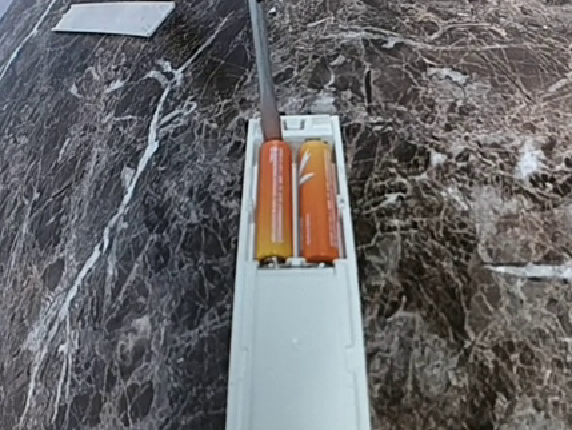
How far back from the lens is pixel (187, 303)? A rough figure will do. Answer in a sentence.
The z-distance from the camera to pixel (187, 303) is 16 cm.
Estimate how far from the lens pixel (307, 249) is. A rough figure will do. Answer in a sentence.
Seen from the camera, pixel (307, 249) lies at a depth of 11 cm.
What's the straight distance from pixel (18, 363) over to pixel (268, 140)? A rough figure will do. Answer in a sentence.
The Euclidean distance from pixel (18, 363) to pixel (268, 140) measures 16 cm.
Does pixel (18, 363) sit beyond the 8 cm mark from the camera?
Yep.
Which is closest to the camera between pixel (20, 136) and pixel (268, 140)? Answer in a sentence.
Comparing how far pixel (20, 136) and pixel (268, 140) are from the camera, the nearer is pixel (268, 140).
